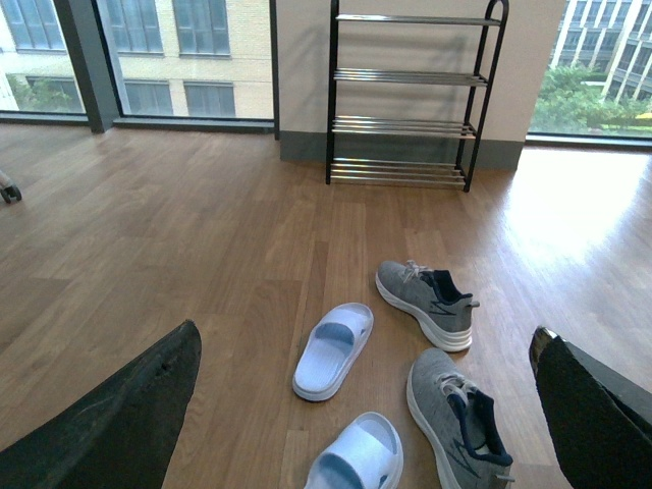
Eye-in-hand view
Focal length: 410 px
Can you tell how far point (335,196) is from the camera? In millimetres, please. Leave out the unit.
1324
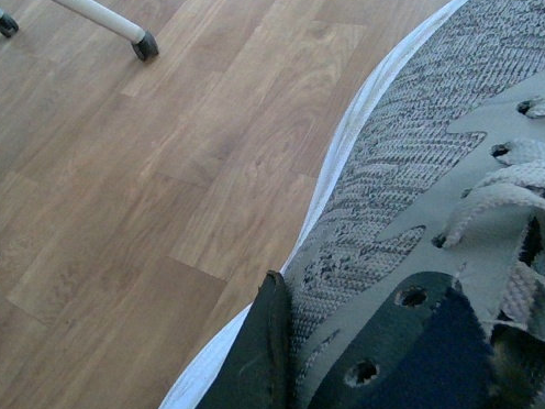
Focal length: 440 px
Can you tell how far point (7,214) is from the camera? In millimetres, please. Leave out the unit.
809
